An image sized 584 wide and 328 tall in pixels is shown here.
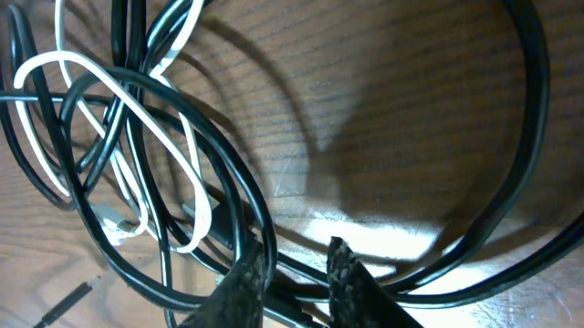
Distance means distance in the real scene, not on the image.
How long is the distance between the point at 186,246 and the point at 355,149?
0.09 metres

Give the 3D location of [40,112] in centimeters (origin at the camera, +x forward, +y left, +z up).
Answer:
(17.2, 14.6, 3.0)

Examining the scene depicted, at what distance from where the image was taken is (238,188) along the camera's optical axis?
125 millimetres

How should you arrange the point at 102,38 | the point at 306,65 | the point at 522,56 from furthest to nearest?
the point at 102,38 > the point at 306,65 > the point at 522,56

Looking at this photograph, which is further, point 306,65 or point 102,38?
point 102,38

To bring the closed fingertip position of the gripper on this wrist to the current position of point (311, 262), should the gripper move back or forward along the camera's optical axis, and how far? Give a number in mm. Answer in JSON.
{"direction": "forward", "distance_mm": 27}

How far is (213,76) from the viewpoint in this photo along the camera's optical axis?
11.8 centimetres

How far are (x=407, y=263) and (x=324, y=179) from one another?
42 millimetres

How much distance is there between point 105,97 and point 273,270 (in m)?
0.11

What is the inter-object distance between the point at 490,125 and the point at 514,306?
0.195 ft

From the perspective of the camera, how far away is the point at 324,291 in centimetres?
12.3

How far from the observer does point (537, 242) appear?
8.6 cm

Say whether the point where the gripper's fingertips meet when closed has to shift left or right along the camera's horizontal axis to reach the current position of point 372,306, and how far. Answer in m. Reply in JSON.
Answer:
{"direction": "right", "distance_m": 0.017}

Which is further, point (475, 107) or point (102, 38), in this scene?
point (102, 38)

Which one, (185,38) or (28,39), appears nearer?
(185,38)

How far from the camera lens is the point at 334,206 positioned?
0.364 ft

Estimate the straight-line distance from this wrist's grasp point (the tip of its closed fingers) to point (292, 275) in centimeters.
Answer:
3.6

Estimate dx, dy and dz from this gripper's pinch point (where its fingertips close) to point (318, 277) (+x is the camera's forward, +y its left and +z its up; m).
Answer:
(0.025, -0.012, -0.012)

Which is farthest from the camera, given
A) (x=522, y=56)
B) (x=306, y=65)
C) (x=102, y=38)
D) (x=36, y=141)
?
(x=36, y=141)

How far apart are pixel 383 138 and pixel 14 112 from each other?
0.736 feet

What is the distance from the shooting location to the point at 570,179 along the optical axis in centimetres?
7.9

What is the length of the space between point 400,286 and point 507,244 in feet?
0.12

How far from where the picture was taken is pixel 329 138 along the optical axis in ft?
0.34

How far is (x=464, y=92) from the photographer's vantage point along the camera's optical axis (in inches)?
3.32

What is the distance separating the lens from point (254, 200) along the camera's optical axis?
0.350ft

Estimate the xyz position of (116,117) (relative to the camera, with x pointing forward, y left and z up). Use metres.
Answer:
(0.125, 0.074, 0.019)

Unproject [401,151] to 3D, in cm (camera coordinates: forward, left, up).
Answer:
(9.6, -3.6, 0.4)
